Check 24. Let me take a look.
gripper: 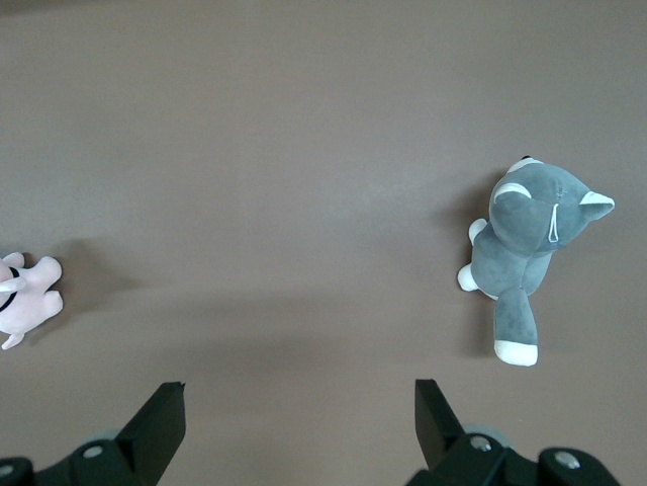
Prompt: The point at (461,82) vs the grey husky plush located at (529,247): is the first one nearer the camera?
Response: no

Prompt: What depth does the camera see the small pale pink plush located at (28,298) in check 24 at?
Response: approximately 56.8cm

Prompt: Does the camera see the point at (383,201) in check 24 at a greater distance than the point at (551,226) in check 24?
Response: yes

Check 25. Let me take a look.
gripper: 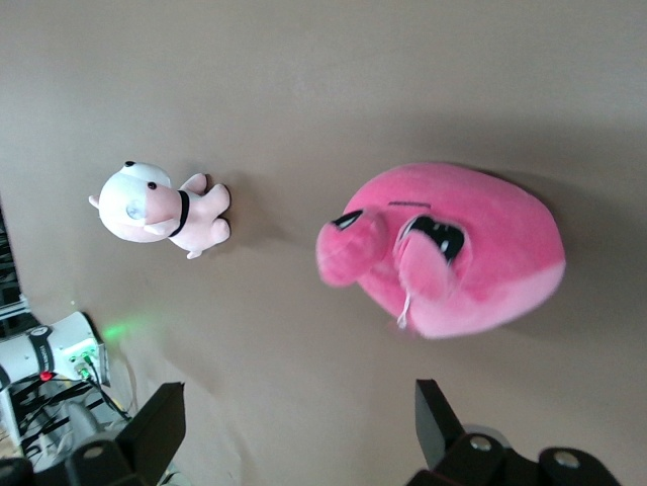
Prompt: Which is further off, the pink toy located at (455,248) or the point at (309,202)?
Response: the point at (309,202)

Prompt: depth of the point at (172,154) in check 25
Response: approximately 69.3cm

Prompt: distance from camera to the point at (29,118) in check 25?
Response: approximately 110.0cm

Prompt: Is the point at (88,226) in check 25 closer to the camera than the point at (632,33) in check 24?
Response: no

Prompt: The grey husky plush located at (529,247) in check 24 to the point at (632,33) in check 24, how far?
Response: approximately 40.6cm

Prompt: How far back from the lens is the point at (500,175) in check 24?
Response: approximately 60.8cm

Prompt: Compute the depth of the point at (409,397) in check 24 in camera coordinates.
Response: approximately 62.1cm

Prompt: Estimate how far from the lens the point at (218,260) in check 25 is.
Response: approximately 68.3cm

